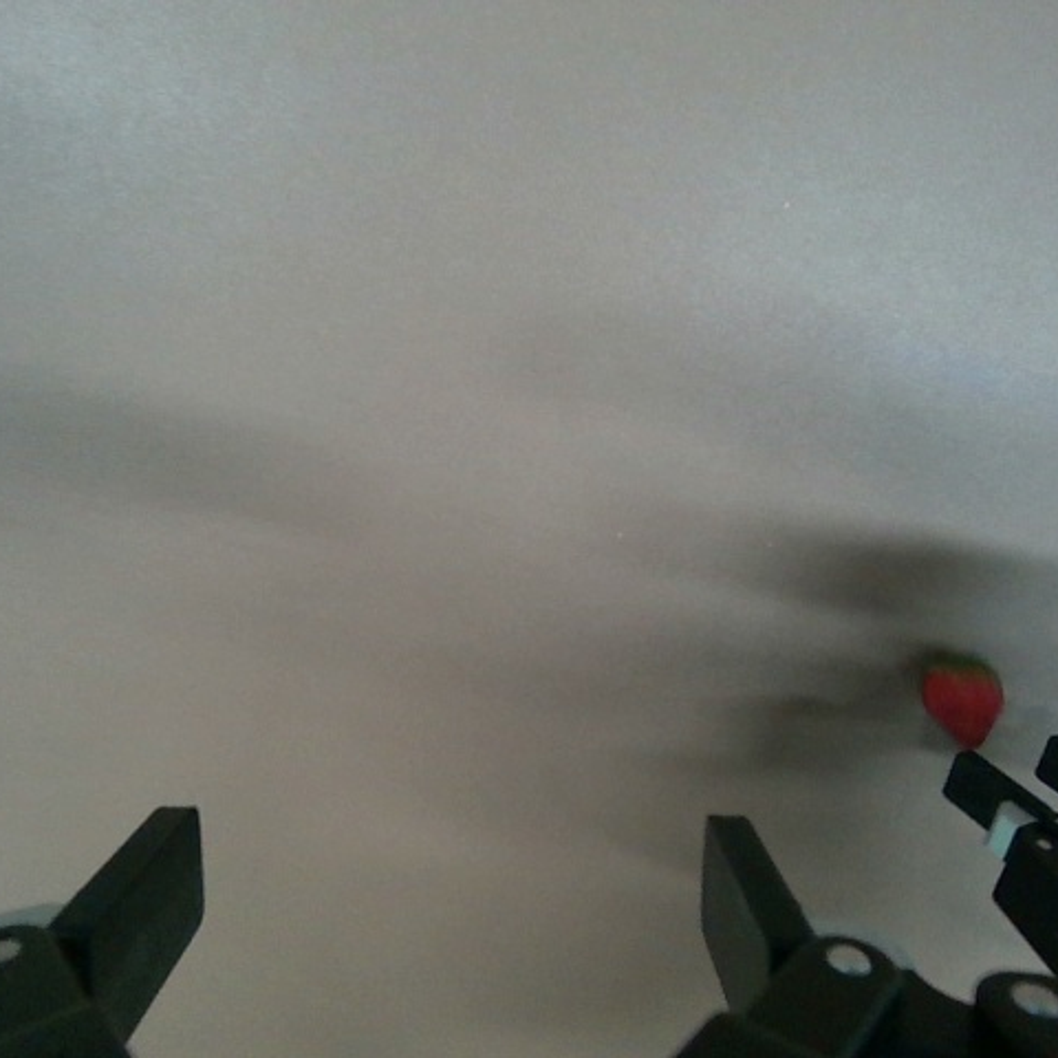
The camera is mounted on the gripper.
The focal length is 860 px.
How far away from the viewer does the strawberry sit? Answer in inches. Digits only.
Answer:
14.3
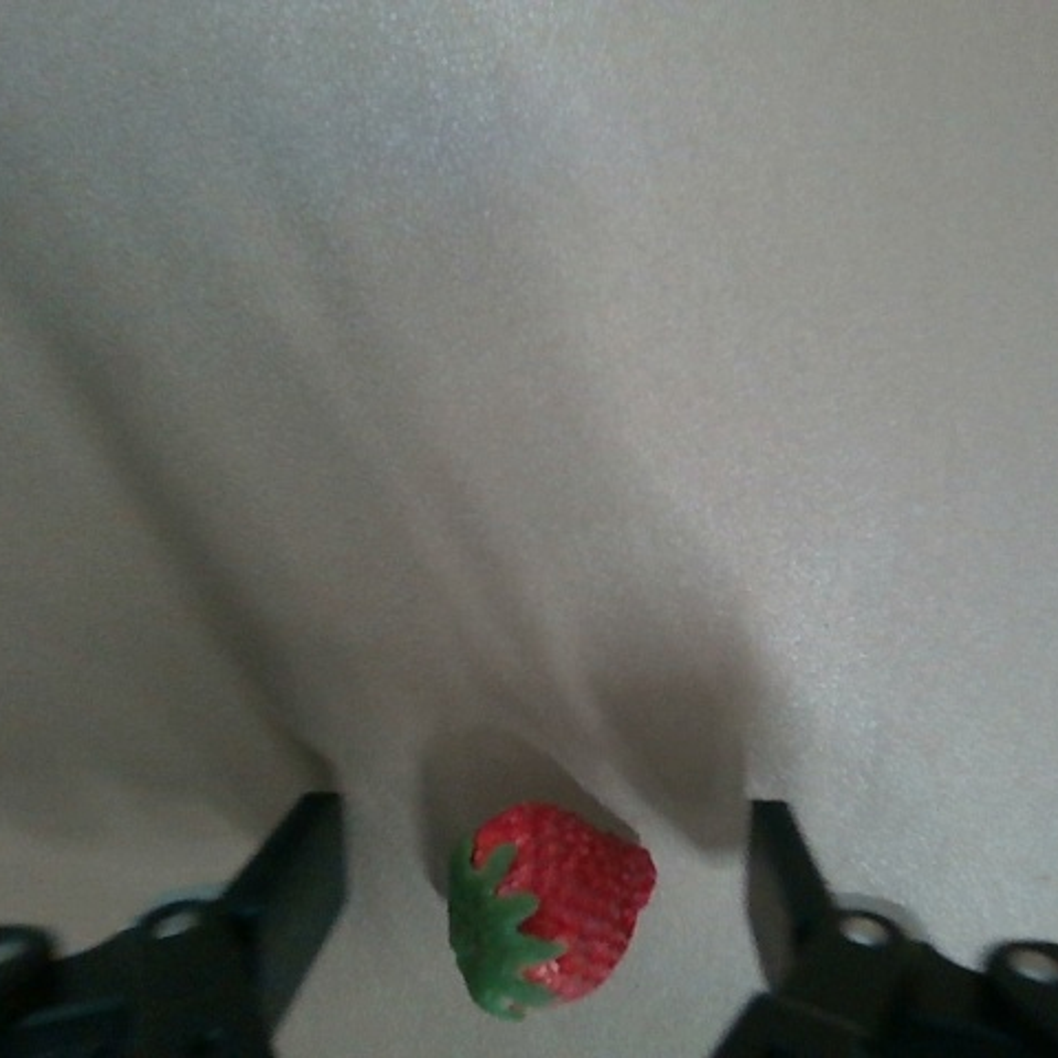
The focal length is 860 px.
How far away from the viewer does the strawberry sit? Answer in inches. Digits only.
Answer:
5.3
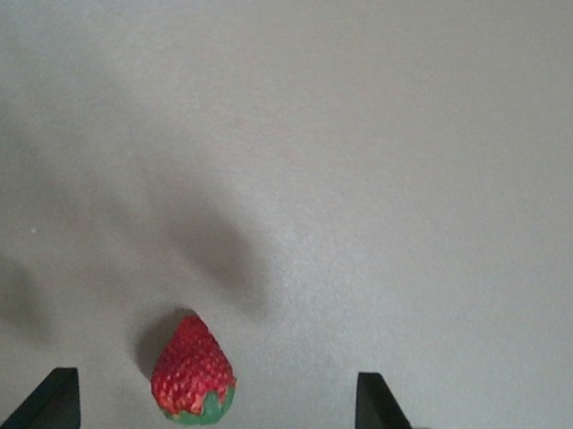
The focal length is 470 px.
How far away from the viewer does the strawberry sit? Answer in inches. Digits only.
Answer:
6.4
